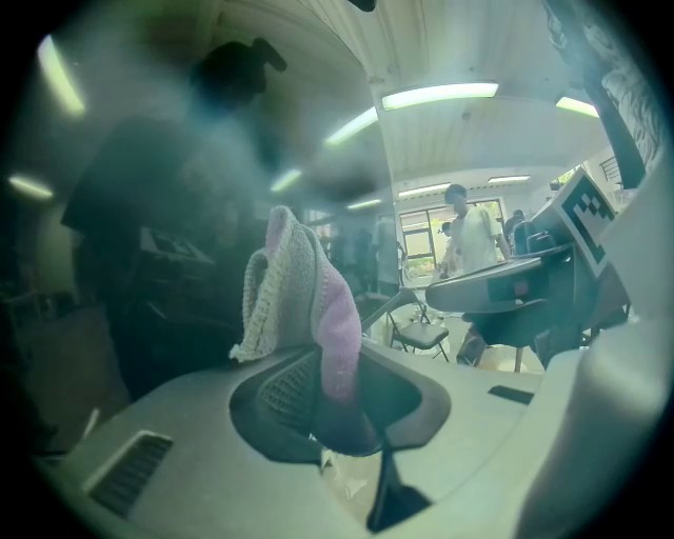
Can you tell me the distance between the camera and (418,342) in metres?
1.26

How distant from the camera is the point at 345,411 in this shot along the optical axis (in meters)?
0.10

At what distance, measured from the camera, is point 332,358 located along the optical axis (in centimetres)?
9.9
